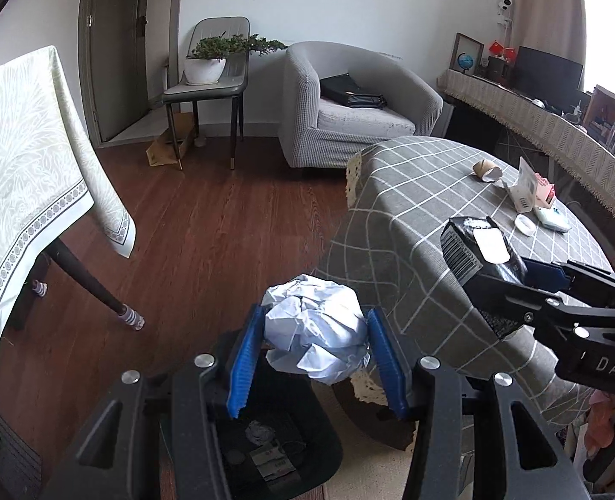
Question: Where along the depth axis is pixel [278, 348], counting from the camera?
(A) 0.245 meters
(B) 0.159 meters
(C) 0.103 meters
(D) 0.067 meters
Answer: C

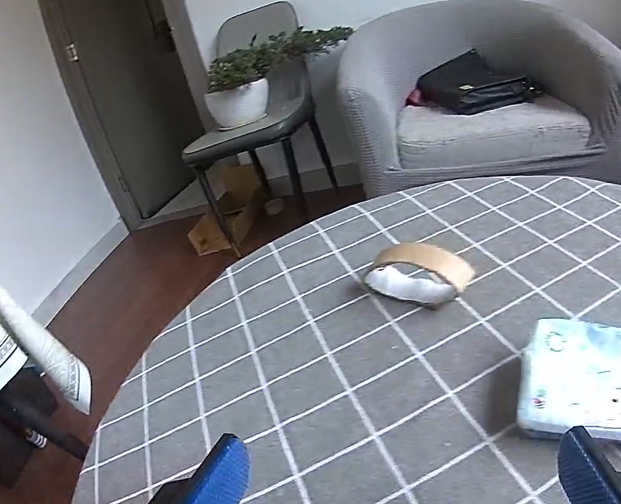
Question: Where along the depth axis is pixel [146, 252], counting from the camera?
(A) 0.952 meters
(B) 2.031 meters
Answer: B

